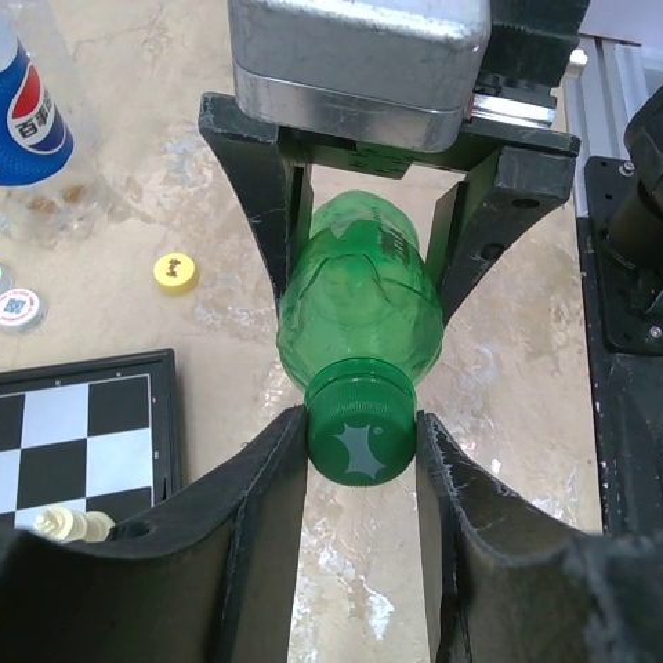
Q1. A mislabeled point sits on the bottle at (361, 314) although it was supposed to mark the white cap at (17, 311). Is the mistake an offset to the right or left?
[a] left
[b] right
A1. [b] right

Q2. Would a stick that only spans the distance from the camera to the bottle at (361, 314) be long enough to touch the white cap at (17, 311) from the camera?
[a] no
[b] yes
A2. [a] no

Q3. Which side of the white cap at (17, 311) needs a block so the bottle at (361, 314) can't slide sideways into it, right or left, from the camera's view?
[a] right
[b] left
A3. [a] right

